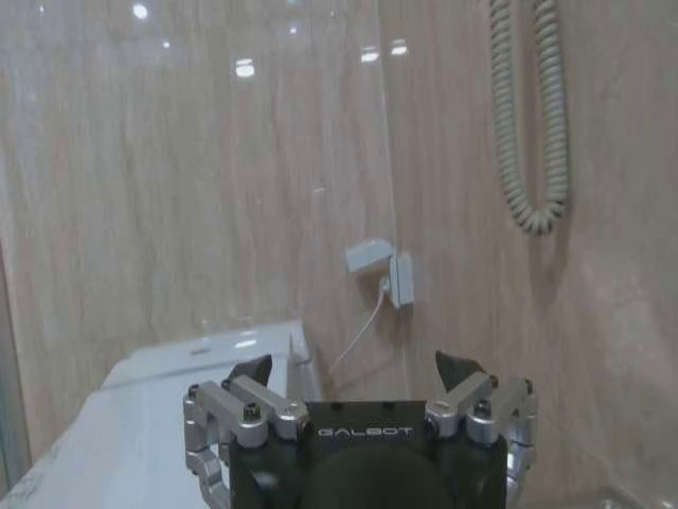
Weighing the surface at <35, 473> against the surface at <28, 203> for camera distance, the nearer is the surface at <35, 473>.
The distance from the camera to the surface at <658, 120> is 0.213 metres.
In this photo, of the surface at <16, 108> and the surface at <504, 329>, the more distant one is the surface at <16, 108>.
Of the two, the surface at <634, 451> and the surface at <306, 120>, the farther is the surface at <306, 120>.
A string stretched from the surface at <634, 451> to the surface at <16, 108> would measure 1.331 metres.
